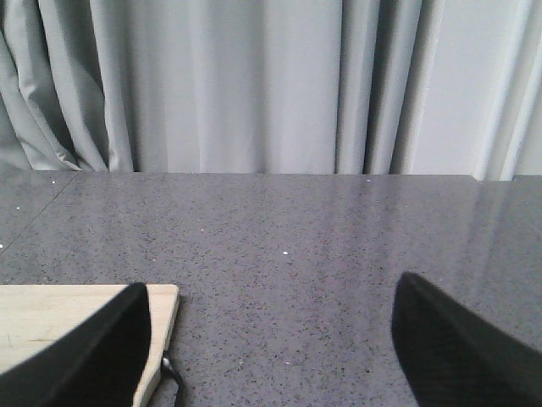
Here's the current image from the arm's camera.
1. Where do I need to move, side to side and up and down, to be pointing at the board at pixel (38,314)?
Left 20.6 centimeters and down 15.8 centimeters.
